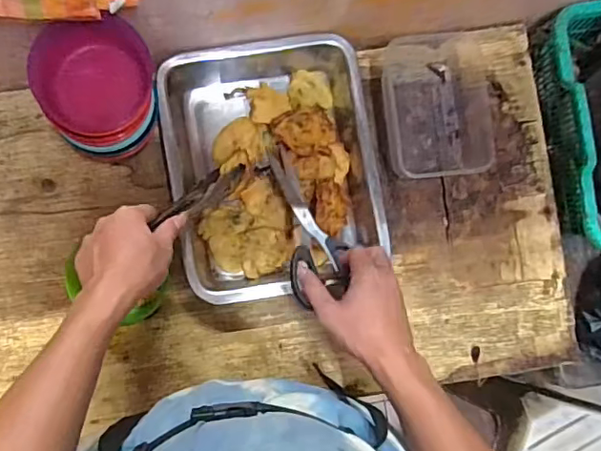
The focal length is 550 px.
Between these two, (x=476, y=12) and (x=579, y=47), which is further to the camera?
(x=579, y=47)

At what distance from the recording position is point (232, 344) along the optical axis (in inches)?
25.94

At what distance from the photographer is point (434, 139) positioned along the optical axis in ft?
2.44

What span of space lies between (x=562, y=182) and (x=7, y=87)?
2.401ft

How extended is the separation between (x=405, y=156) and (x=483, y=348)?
10.25 inches

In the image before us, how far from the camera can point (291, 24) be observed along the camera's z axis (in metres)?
0.68

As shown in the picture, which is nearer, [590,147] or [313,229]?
[313,229]

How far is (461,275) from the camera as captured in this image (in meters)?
0.73

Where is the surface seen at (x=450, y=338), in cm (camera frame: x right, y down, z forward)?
(18.4, 14.7, 70.7)

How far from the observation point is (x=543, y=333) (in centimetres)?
72.4

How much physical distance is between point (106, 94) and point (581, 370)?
714mm

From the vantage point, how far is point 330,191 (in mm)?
665

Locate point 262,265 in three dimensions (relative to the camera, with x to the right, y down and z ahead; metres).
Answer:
(-0.049, 0.051, 0.661)

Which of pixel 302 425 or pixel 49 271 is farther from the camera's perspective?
pixel 49 271

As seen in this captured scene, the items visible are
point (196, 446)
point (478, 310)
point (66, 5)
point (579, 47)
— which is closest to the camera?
point (196, 446)

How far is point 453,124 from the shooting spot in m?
0.75

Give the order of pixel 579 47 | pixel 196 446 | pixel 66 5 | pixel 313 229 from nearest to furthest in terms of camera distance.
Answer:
pixel 196 446 → pixel 66 5 → pixel 313 229 → pixel 579 47

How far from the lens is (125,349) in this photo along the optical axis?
2.056 ft

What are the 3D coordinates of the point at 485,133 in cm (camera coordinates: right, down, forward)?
(22.3, -10.9, 73.8)

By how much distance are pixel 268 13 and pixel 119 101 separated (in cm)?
19.6

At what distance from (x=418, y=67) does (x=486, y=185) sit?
0.568 ft

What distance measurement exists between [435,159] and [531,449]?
58.4cm

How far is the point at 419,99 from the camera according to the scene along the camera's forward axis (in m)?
0.75
